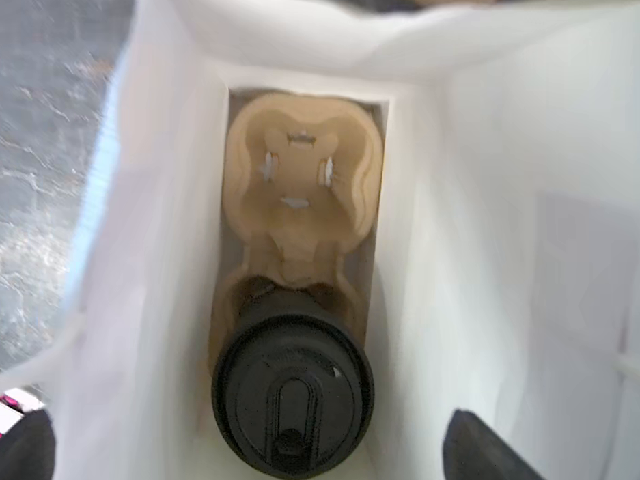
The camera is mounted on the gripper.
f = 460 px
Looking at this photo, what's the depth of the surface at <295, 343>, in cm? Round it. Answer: 25 cm
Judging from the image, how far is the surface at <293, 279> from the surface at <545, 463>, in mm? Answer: 202 mm
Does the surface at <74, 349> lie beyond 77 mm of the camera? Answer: Yes
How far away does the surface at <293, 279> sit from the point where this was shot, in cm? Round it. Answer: 33 cm
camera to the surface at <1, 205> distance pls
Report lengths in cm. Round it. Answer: 33 cm
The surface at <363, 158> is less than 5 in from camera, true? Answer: No
